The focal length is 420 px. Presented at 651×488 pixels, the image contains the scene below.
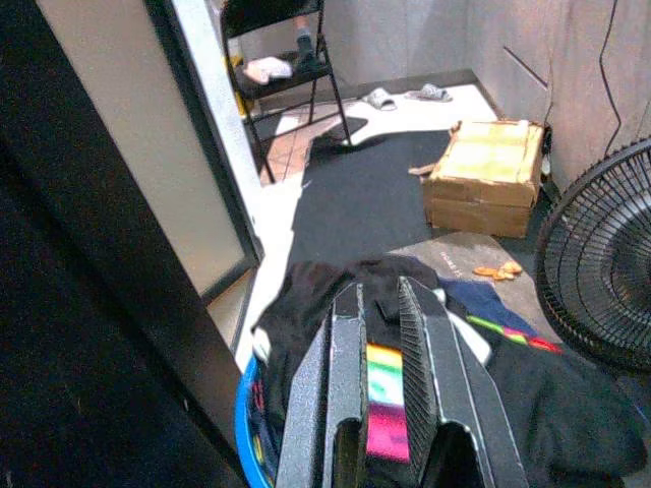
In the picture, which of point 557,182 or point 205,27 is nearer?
point 205,27

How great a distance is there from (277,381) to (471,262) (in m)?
0.918

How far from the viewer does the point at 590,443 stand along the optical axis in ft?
0.935

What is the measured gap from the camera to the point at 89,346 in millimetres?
284

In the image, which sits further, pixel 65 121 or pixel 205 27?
pixel 205 27

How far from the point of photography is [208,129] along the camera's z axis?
1.047 meters

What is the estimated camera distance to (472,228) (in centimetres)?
125.1

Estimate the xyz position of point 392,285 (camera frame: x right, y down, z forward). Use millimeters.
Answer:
(70, 44, 468)

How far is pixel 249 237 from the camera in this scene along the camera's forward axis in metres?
1.258

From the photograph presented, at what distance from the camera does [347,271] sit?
496 mm

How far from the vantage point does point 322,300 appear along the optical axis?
466 millimetres

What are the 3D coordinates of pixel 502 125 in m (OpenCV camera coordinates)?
(0.542, -0.380, 1.296)

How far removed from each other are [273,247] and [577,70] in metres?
0.998

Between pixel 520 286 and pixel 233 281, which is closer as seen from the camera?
pixel 520 286

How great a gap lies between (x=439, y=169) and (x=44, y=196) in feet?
3.623

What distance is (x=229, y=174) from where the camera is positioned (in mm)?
1134

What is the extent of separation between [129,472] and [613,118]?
3.639 feet
